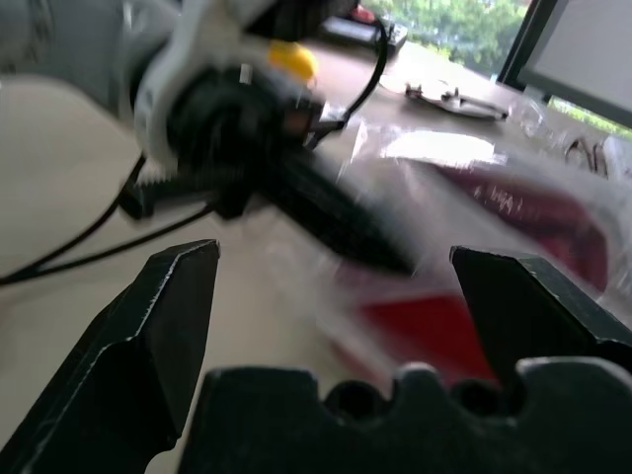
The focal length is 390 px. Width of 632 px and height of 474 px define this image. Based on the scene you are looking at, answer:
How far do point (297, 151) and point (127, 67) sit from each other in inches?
3.21

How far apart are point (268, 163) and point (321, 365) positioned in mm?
117

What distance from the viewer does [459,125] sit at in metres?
0.538

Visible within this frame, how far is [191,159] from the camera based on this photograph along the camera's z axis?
15.4 centimetres

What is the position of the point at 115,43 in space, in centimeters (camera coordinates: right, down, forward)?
(-8.4, -8.2, 16.4)

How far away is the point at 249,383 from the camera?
50 millimetres

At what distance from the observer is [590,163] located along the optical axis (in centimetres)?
44.4

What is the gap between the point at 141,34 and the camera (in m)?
0.162

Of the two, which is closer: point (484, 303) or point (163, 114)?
point (484, 303)

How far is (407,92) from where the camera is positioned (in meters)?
0.600

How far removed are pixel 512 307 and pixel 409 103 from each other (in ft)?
1.819

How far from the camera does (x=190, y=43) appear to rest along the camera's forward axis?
14.3cm

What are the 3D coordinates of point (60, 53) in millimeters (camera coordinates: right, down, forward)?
(-111, -81, 169)

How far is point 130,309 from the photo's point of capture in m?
0.064

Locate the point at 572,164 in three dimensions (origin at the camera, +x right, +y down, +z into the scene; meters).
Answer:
(0.298, -0.083, 0.443)

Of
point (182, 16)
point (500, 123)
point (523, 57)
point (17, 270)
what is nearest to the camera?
point (182, 16)

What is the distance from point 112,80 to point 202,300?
13.3cm

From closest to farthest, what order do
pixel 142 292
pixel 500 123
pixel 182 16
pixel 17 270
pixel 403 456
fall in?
1. pixel 403 456
2. pixel 142 292
3. pixel 182 16
4. pixel 17 270
5. pixel 500 123

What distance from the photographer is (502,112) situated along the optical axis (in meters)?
0.611

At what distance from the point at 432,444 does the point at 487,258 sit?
0.056 meters

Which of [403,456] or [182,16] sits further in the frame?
[182,16]

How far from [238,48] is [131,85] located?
5.1cm

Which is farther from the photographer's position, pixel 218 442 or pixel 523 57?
pixel 523 57
